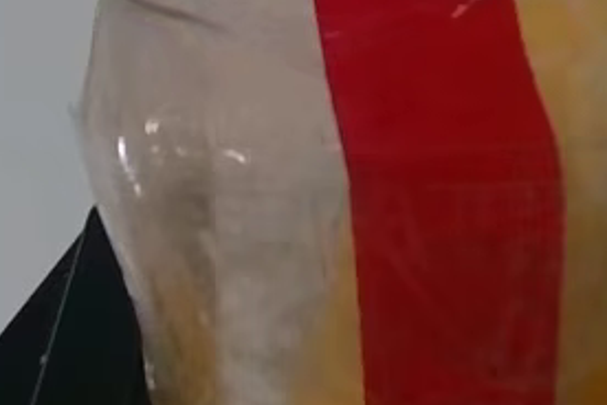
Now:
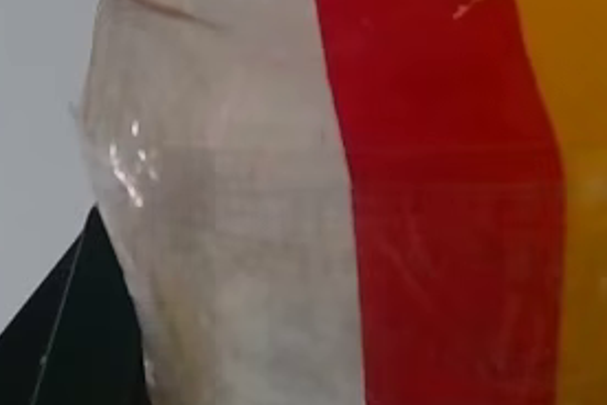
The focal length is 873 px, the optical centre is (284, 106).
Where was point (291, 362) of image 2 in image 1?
moved
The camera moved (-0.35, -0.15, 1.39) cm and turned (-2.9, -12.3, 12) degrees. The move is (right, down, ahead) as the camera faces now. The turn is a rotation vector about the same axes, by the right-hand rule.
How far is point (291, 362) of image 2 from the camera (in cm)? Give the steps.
In image 1: it moved, so can't triangulate
Depth by eye ≈ 6.3 cm
